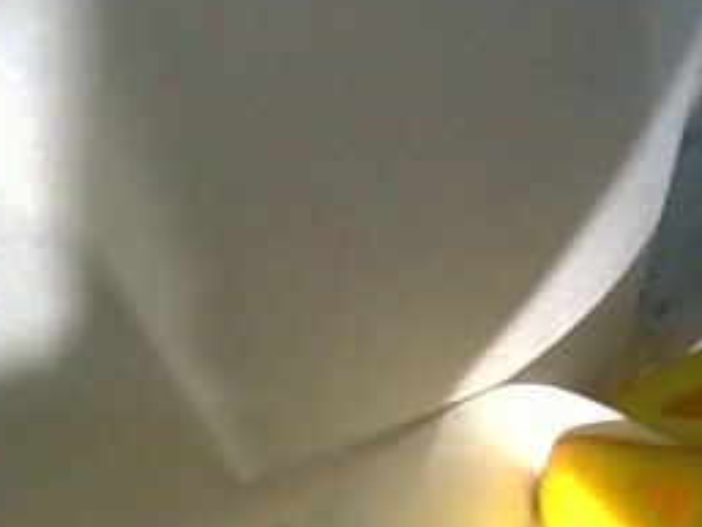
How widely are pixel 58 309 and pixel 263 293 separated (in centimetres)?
1.6

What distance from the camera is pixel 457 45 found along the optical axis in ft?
0.267

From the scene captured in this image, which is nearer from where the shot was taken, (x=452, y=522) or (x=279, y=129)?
(x=279, y=129)

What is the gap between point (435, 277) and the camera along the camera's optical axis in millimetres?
90

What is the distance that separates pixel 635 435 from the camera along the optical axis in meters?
0.110

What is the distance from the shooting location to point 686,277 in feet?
0.416

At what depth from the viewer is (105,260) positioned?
6.7cm

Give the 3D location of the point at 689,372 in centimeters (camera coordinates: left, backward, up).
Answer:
(-3.7, -11.4, -1.2)

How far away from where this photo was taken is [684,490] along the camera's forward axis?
0.338ft

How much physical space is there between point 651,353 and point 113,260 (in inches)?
3.15

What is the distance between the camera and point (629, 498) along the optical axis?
0.105 meters

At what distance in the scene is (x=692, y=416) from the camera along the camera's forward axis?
0.113m

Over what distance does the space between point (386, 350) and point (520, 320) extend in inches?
0.72

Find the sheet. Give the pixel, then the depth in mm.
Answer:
(165, 69), 65 mm

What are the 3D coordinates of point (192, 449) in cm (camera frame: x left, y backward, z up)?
(1.2, -7.8, -1.4)

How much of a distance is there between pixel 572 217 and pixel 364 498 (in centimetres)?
3.3

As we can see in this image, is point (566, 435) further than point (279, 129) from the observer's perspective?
Yes
